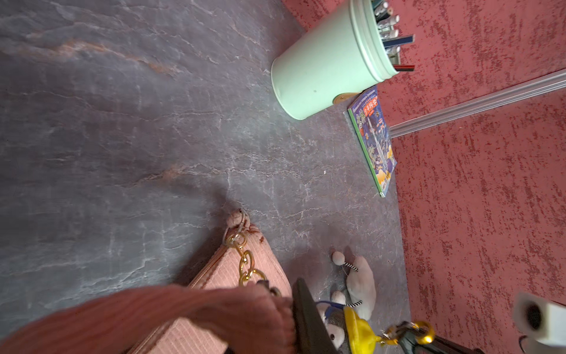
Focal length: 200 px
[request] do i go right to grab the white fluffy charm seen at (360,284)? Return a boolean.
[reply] true
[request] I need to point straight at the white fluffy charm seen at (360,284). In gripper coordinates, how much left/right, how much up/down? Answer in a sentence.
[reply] Aligning the claw with the white fluffy charm seen at (360,284) in gripper coordinates takes 13.9 cm right and 22.8 cm down.
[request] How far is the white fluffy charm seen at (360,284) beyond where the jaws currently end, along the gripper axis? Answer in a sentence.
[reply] Projected onto the approach axis, the distance from the fingertips to the white fluffy charm seen at (360,284) comes to 16.7 cm.
